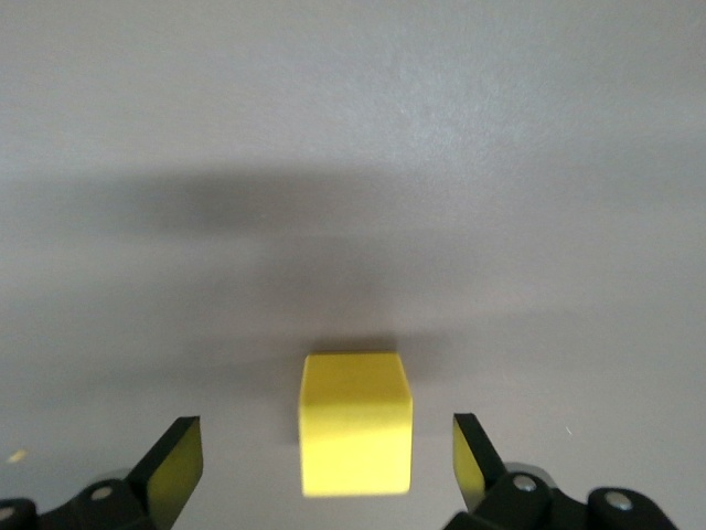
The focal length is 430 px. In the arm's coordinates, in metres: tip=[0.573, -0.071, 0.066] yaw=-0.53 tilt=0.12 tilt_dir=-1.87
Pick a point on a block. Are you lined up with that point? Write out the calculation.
Block: pixel (355, 420)
Where the gripper would land: (329, 387)
Error right in the picture ≈ 0.011 m
Error up in the picture ≈ -0.010 m
Picture right, in the arm's axes = (cos(yaw), sin(yaw)) = (cos(-0.53), sin(-0.53)) = (0.863, -0.506)
Picture up, in the arm's axes = (-sin(yaw), cos(yaw)) = (0.506, 0.863)
Move = error right * picture right + error up * picture up = 0.011 * (0.863, -0.506) + (-0.010) * (0.506, 0.863) = (0.004, -0.014) m
Goal = tip + move = (0.573, -0.071) + (0.004, -0.014) = (0.577, -0.085) m
Distance to move = sqrt(0.004^2 + (-0.014)^2) = 0.015 m
Lined up (within 0.02 m)? 0.015 < 0.02, so yes
